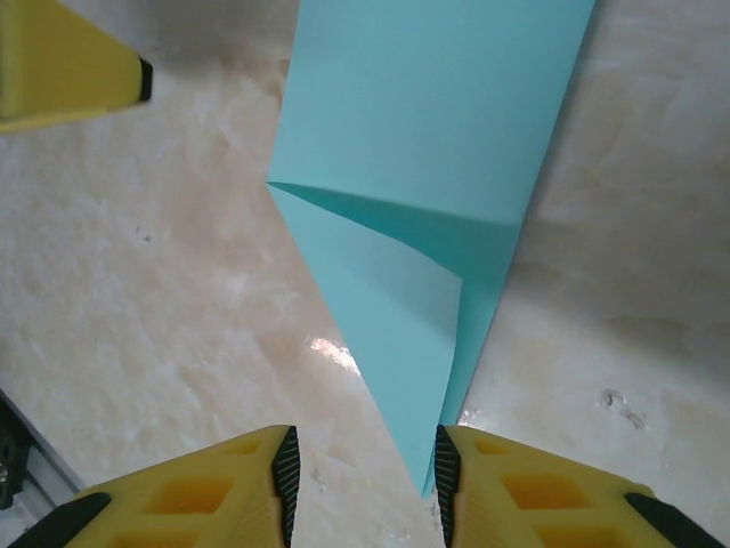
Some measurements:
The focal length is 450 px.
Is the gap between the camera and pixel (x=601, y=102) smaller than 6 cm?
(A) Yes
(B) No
B
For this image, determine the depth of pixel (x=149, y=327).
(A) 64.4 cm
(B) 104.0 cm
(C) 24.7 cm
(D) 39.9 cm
C
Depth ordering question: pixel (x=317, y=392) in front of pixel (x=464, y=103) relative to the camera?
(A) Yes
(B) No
B
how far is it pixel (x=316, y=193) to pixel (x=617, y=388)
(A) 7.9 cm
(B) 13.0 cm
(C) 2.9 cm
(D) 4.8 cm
B
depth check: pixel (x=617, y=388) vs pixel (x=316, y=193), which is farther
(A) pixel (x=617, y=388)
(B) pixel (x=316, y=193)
B
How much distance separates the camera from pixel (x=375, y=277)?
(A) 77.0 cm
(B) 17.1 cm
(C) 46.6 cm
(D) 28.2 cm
B
